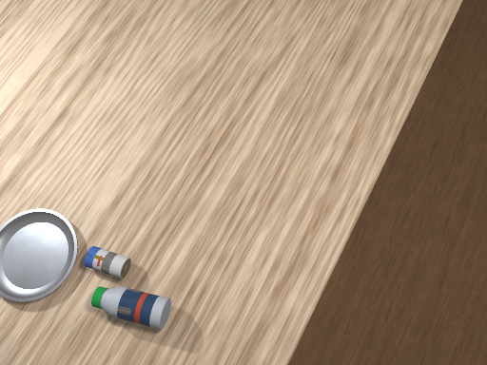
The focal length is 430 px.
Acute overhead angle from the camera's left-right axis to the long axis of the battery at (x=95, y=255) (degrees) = 19
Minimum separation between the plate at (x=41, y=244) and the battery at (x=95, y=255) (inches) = 0.8
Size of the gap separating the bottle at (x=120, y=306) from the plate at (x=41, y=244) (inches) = 2.2
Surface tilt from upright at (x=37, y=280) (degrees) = 90
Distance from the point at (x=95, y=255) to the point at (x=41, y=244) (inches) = 4.3
